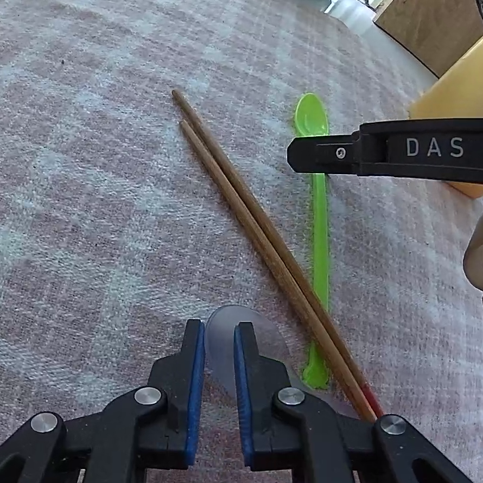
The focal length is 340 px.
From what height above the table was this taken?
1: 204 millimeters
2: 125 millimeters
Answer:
2
